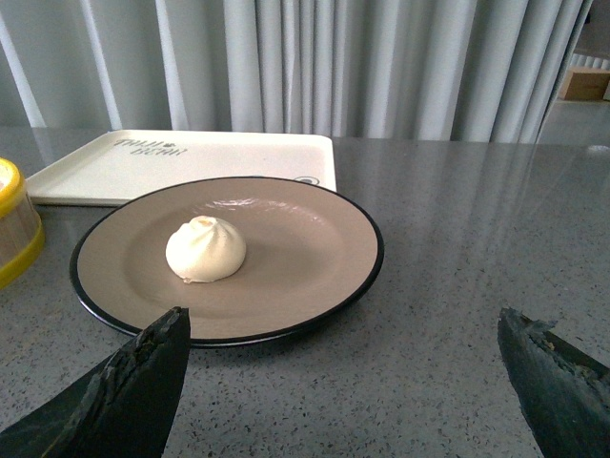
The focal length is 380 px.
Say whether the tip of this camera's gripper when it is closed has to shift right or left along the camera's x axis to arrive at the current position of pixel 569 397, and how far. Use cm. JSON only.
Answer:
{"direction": "right", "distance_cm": 4.5}

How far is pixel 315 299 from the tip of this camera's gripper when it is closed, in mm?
144

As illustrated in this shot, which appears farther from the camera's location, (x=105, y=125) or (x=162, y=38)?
(x=105, y=125)

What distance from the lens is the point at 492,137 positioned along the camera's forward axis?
712 millimetres

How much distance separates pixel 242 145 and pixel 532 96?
513 mm

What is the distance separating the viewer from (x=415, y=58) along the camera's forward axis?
665 millimetres

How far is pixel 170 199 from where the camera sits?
349mm

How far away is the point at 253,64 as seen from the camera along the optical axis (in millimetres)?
643

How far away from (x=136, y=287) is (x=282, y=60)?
0.507 meters

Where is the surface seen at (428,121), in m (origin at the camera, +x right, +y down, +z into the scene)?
(0.230, -0.209, 0.706)

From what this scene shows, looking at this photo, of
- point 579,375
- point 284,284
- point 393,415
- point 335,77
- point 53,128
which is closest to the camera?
point 579,375

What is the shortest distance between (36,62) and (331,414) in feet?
2.569

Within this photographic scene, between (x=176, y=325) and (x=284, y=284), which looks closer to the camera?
(x=176, y=325)

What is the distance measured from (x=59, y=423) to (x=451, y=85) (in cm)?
72.4

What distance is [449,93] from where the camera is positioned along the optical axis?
66.4 centimetres

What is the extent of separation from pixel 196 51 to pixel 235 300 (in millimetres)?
542

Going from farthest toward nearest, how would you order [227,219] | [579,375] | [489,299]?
[227,219] > [489,299] > [579,375]

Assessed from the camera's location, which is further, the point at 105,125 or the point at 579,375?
the point at 105,125

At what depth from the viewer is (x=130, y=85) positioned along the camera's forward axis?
0.678 metres

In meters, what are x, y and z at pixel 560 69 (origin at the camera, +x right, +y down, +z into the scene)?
(0.427, -0.275, 0.629)

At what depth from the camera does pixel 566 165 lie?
1.979ft

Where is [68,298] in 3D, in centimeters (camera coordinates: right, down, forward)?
(-18.8, 5.1, 29.8)

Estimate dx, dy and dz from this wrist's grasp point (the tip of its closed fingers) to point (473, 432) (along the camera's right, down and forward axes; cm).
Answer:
(8.5, 8.7, 10.7)

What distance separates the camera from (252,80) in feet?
2.156

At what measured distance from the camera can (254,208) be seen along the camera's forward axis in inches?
14.53

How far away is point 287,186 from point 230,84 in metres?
0.392

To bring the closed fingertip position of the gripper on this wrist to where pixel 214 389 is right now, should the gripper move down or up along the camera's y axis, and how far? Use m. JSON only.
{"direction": "down", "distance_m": 0.072}
